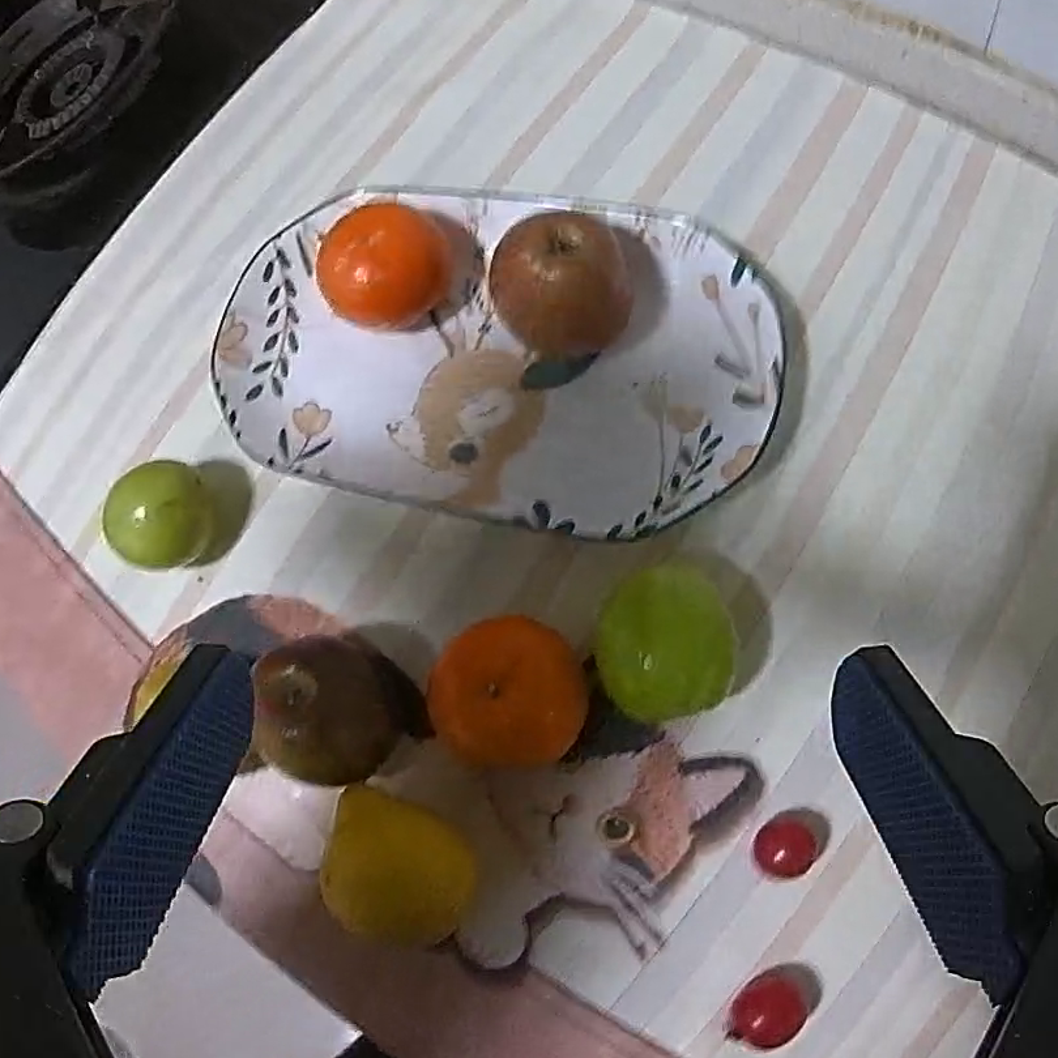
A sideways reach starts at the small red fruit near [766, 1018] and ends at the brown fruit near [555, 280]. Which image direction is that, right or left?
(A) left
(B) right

A

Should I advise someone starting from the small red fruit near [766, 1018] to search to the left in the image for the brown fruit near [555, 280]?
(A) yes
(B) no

A

